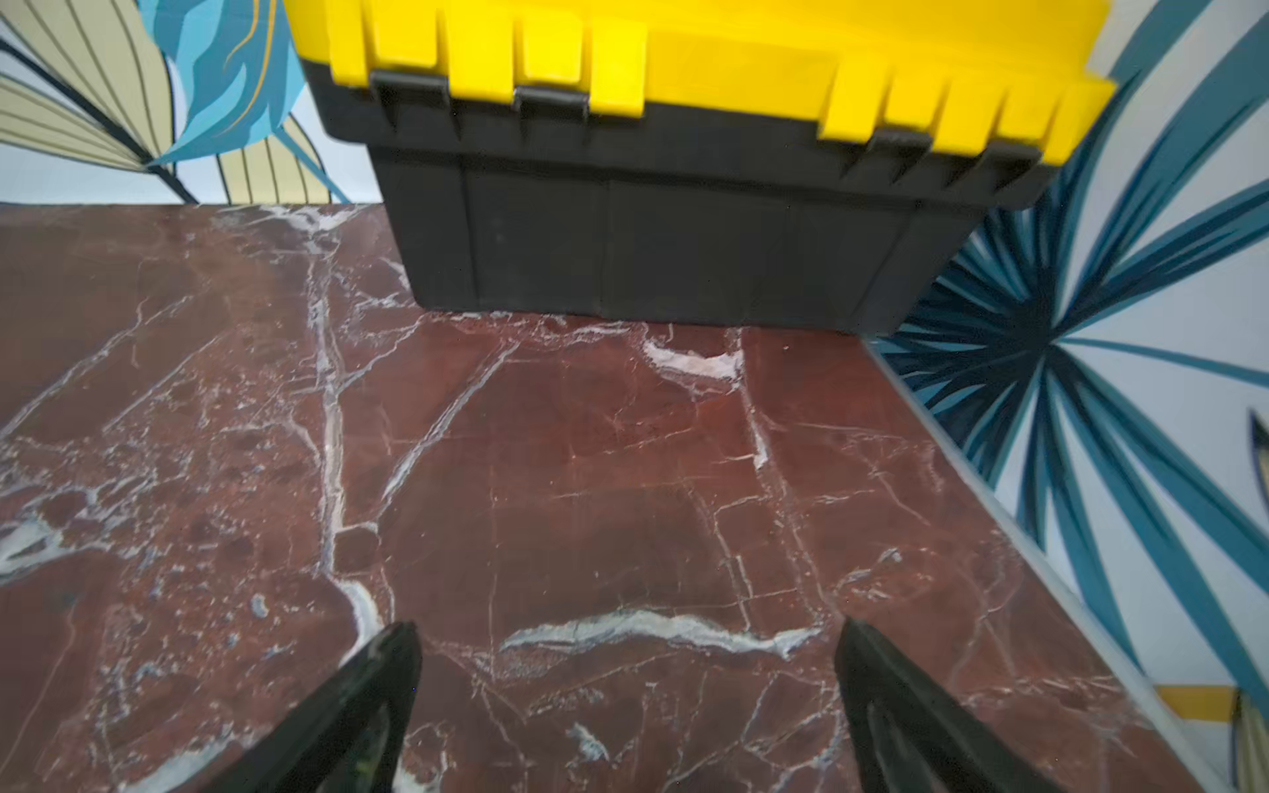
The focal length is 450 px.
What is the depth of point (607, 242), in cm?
25.0
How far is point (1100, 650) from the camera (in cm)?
20.0
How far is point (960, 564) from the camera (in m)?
0.218
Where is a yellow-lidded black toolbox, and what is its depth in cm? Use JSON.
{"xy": [685, 226], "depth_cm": 24.3}
